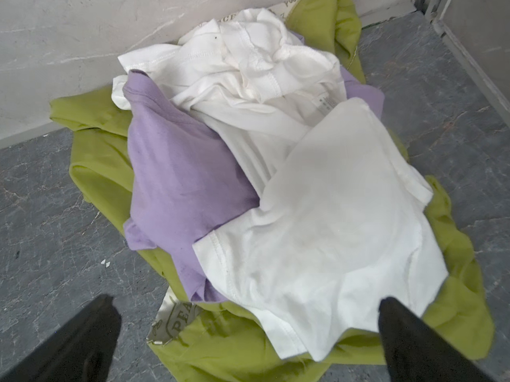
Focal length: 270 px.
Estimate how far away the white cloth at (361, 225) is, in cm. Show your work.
True span ≈ 17.0 cm
Opposite edges: (260, 321), (418, 173)
Apparent span = √((418 − 260)² + (321 − 173)²) = 216 px
Depth = focal length × true span ÷ apparent span = 270 × 17.0 ÷ 216 = 21.2 cm
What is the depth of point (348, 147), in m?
0.205
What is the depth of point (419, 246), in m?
0.204
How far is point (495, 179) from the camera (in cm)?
26.6
